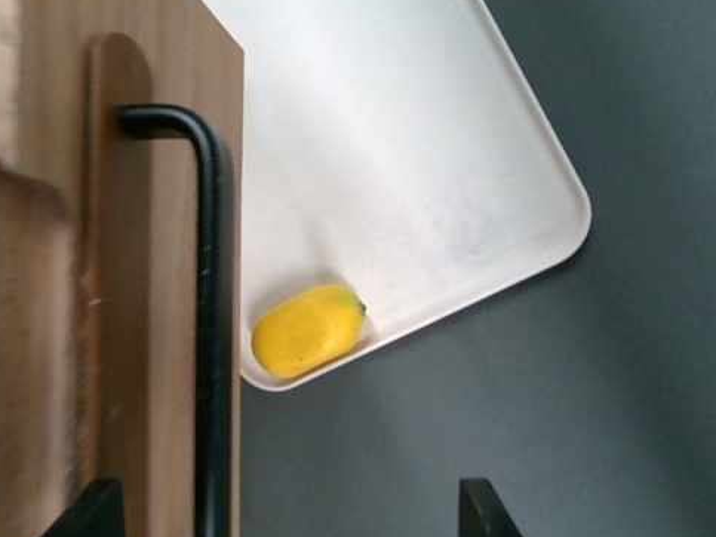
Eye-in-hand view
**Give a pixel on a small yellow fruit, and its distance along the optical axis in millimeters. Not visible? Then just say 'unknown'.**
[307, 331], 372 millimetres

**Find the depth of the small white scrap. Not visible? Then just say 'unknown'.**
unknown

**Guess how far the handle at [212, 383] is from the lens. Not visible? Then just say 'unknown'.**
141 millimetres

